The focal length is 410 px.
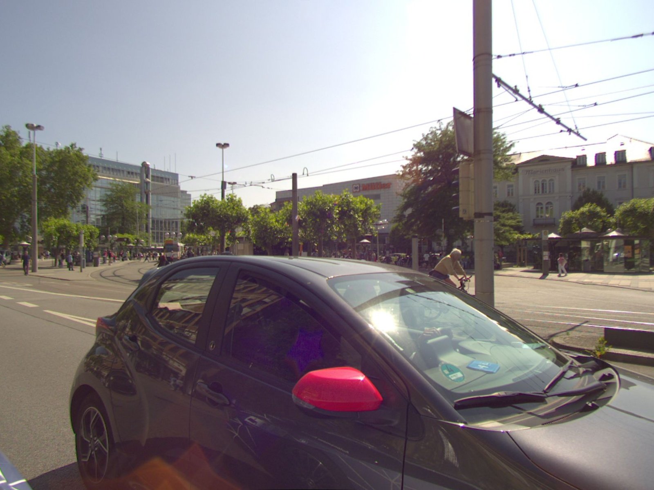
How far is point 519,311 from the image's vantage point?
11201 millimetres

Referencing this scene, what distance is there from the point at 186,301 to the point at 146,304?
4.08ft

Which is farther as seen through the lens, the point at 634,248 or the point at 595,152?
the point at 595,152

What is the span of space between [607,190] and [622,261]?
34.5 meters

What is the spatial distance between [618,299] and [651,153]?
5831 cm

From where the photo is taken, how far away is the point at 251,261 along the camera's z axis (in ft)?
98.1

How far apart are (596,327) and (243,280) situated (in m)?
18.5

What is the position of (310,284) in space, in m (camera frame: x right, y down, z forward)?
(-0.86, 1.93, 20.35)

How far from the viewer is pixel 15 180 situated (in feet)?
155

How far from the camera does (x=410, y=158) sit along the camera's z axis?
4241 cm

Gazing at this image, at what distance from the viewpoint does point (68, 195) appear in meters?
57.4

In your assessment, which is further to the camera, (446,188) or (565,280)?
(446,188)

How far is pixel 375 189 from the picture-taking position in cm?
7909

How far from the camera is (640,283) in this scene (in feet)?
71.1

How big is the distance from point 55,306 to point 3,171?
165 feet

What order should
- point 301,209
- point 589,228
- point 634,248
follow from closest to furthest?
point 301,209 < point 634,248 < point 589,228

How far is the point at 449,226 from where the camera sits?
136 feet

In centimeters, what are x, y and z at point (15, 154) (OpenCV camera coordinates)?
(-4134, -1169, 5218)

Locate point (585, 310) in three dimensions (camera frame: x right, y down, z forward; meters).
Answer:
(6.80, 1.68, 11.08)

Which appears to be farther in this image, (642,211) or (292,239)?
(642,211)

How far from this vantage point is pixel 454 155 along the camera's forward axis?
43.7m

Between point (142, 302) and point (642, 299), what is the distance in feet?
54.6

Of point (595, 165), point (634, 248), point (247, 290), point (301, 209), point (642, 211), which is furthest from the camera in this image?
point (595, 165)
